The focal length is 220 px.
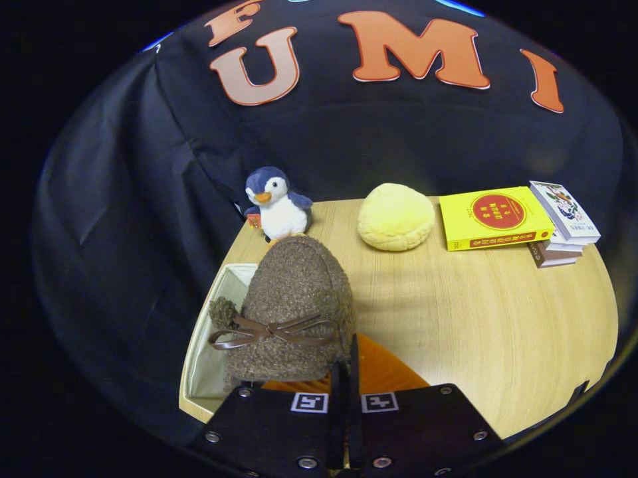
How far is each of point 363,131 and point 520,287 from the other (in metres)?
0.61

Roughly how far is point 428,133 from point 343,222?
1.279 ft

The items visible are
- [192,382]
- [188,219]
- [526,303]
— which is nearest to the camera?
[192,382]

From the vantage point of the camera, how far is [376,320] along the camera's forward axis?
0.38m

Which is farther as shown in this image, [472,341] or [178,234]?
[178,234]

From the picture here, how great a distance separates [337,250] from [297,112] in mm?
490

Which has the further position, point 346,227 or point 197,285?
point 197,285

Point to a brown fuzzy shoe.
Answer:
(294, 299)

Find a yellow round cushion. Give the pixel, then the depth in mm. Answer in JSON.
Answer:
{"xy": [396, 216], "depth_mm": 401}

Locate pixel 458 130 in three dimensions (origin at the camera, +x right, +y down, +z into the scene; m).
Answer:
(0.375, -0.360, 0.444)

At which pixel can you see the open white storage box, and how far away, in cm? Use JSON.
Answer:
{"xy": [207, 358], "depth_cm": 26.6}

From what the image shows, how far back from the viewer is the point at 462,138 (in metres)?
0.46

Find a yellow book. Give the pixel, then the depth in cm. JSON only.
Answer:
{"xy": [491, 216], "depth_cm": 38.4}

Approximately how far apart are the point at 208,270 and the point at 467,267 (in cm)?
93.5

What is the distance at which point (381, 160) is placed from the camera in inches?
24.23

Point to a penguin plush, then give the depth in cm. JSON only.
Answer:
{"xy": [277, 202], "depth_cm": 50.2}

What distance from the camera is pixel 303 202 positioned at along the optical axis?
51.8 centimetres

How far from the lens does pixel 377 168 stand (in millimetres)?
645

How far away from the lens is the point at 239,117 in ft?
2.01

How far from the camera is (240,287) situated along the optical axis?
0.37 metres

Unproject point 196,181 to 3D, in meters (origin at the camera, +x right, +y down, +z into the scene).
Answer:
(-0.510, -0.271, 0.769)

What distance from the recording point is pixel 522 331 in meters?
0.23
